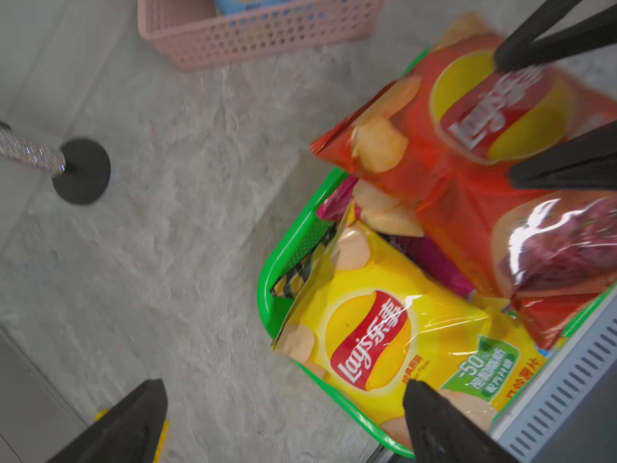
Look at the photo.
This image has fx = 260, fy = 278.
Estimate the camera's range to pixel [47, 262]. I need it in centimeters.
Approximately 42.0 cm.
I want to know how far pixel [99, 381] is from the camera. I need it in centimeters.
Approximately 39.7 cm.
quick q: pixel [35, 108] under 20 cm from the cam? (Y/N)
N.
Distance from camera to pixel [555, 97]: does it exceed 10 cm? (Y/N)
Y.
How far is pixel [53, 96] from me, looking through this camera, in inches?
Approximately 16.3 in.
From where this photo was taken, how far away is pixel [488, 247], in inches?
Approximately 7.2 in.
